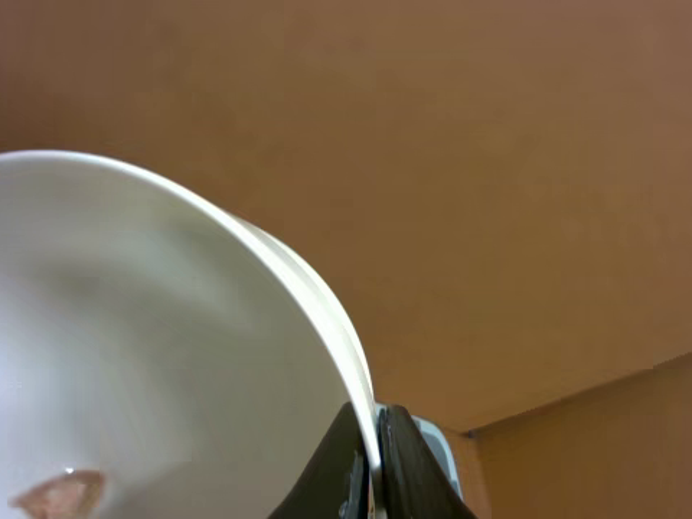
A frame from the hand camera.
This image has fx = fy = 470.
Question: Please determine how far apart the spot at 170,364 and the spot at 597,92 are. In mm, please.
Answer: 222mm

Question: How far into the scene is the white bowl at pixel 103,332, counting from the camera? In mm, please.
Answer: 152mm

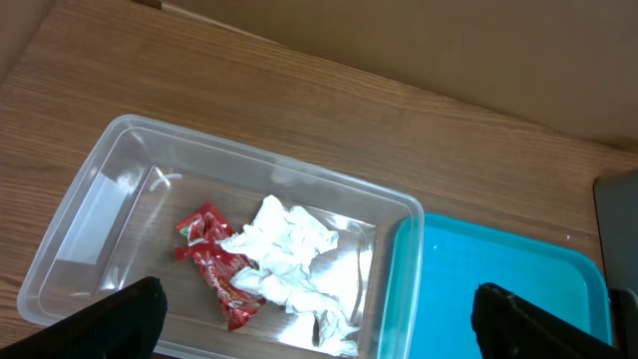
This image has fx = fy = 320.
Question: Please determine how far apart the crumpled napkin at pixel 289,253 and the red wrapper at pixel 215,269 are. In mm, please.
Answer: 82mm

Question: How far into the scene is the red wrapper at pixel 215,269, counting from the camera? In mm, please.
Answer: 333mm

